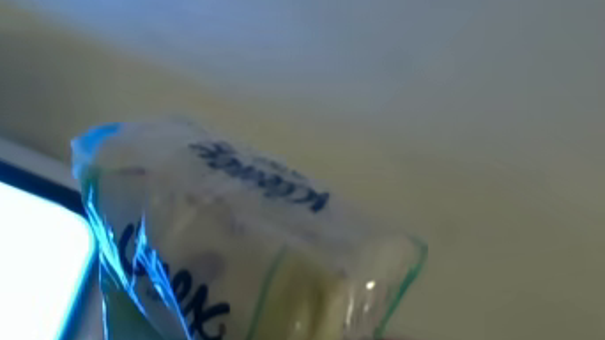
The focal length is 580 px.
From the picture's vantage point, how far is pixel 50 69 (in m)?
0.202

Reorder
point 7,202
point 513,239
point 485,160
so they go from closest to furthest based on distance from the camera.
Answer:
point 7,202
point 485,160
point 513,239

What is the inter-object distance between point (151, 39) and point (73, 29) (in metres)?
0.026

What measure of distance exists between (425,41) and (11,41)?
5.50 inches

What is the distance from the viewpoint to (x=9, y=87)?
20.9cm

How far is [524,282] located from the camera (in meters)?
0.295

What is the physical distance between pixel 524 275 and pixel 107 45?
0.221 m

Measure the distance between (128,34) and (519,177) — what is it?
159 mm

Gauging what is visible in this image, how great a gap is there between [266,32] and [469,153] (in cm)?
9.3

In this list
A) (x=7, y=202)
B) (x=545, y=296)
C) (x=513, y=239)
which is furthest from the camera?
(x=545, y=296)

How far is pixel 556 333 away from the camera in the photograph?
0.334m

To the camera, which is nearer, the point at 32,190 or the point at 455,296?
the point at 32,190

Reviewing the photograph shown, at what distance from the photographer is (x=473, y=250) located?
0.276 m

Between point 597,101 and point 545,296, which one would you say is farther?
point 545,296

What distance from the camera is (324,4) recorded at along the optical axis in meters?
0.181

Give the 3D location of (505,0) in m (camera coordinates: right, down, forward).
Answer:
(0.059, -0.050, 0.179)

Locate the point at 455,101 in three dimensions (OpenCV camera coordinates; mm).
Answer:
(53, -24, 209)

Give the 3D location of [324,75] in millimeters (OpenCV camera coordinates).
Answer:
(7, -32, 202)

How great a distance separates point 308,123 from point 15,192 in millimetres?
106

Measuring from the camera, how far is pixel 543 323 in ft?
1.069

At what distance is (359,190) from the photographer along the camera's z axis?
0.247 m

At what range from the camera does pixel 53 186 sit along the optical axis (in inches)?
6.83

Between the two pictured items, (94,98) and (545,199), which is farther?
(545,199)
